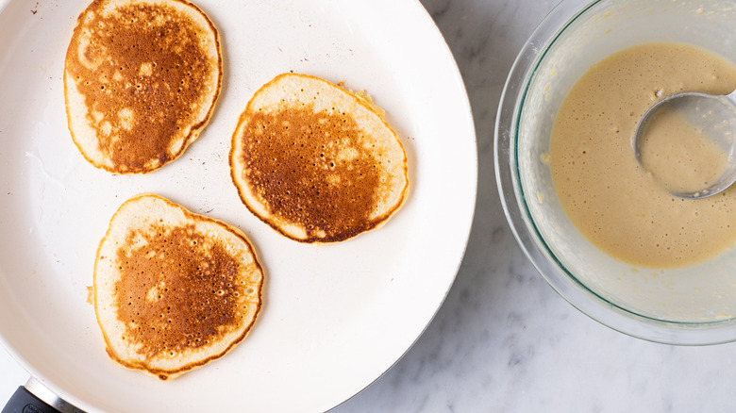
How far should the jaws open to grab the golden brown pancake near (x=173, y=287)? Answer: 10.2 cm
